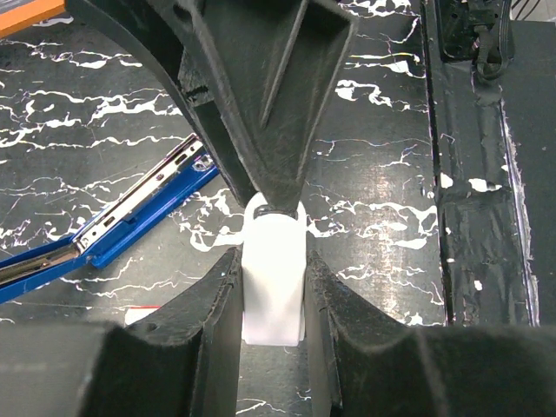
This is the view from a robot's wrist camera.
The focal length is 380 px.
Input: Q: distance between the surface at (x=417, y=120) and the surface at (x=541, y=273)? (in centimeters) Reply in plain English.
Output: 16.9 cm or so.
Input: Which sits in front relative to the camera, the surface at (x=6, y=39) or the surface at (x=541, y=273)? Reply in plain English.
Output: Should be the surface at (x=541, y=273).
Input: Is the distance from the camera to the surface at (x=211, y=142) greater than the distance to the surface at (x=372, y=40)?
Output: No.
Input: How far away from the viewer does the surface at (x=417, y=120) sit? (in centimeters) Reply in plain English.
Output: The camera is 35.4 cm from the surface at (x=417, y=120).
